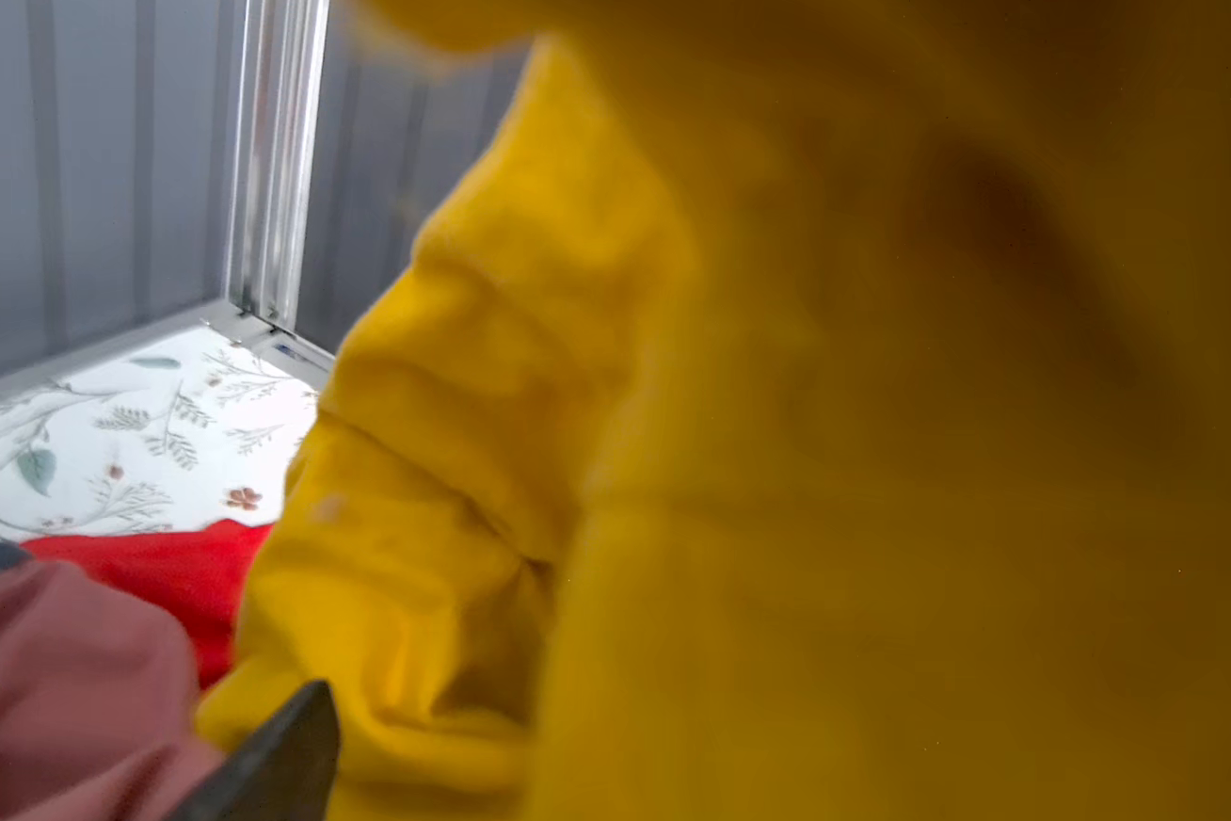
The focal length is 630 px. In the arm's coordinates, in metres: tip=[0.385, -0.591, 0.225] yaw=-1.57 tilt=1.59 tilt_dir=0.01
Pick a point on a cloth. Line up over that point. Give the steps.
Cloth: pixel (177, 570)
Where the gripper would land: below the picture
Gap right in the picture: about -0.134 m
Gap up in the picture: about 0.134 m
Picture right, in the arm's axes = (cos(yaw), sin(yaw)) = (cos(-1.57), sin(-1.57)) = (0.001, -1.000)
Picture up, in the arm's axes = (-sin(yaw), cos(yaw)) = (1.000, 0.001)
Move = gap right * picture right + gap up * picture up = -0.134 * (0.001, -1.000) + 0.134 * (1.000, 0.001) = (0.134, 0.134) m
Goal = tip + move = (0.385, -0.591) + (0.134, 0.134) = (0.519, -0.457) m
Distance to move = sqrt(0.134^2 + 0.134^2) = 0.190 m
Already lined up (within 0.02 m)? 0.190 >= 0.02, so no
